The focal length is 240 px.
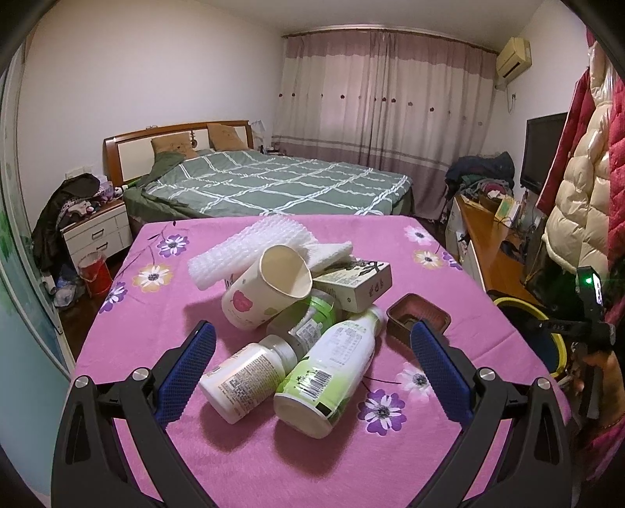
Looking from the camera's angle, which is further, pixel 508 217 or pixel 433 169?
pixel 433 169

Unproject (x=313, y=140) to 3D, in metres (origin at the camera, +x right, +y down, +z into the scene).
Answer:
(0.050, -1.605, 3.043)

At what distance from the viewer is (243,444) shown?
0.470ft

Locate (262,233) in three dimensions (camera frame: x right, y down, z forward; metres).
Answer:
(-0.057, -0.029, 0.287)

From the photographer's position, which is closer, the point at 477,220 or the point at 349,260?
the point at 349,260

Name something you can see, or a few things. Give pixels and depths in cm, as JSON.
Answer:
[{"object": "white bubble-wrap roll", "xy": [250, 246], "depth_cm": 26.8}, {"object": "small brown tin", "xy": [420, 305], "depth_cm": 27.7}, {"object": "cream carton box", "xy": [357, 281], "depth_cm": 23.4}, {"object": "white paper cup", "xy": [269, 291], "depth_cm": 19.8}]

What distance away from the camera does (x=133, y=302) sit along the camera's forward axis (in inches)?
10.33

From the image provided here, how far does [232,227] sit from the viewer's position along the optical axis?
442mm

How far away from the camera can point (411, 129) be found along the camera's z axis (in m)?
2.433

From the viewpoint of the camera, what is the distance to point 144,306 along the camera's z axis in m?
0.261

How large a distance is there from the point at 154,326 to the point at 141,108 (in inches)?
90.96

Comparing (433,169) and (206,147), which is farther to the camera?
(433,169)

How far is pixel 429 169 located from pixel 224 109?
8.305ft

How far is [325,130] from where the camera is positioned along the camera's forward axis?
2909mm

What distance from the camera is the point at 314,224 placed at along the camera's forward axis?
47.6 centimetres

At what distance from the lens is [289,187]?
143.0 cm

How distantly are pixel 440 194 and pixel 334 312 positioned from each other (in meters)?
2.904

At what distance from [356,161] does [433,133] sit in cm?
107.9
